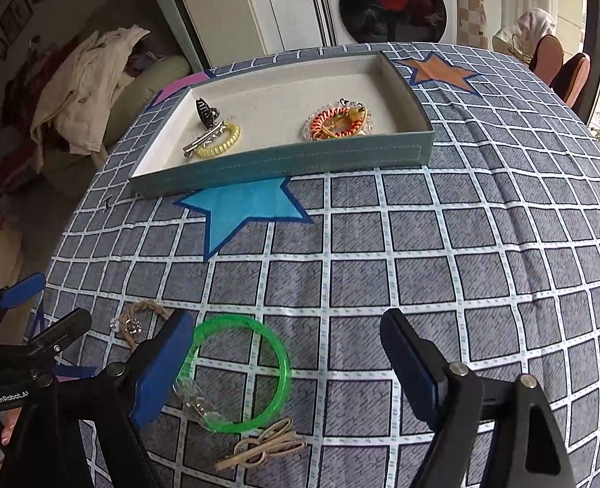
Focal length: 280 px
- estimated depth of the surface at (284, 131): 0.27m
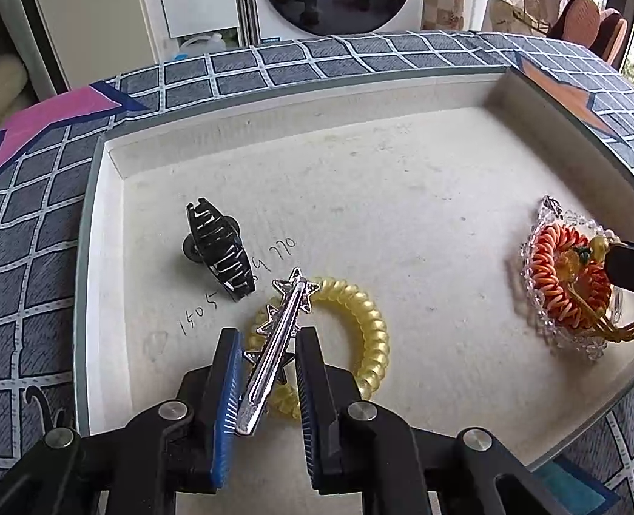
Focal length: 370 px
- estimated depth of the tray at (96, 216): 0.15m
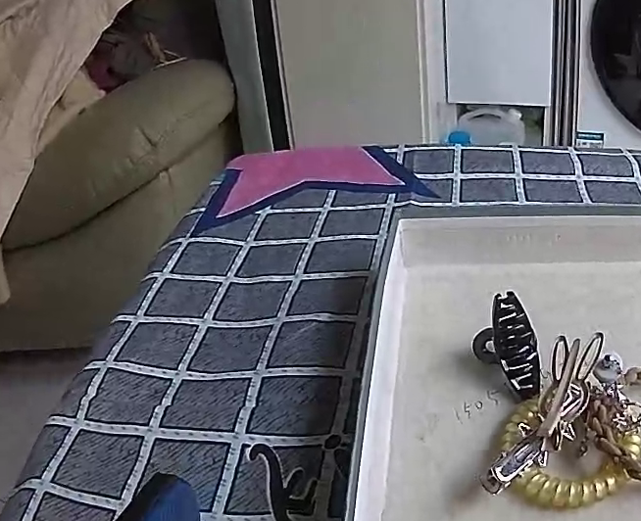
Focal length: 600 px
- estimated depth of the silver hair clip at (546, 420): 0.19m
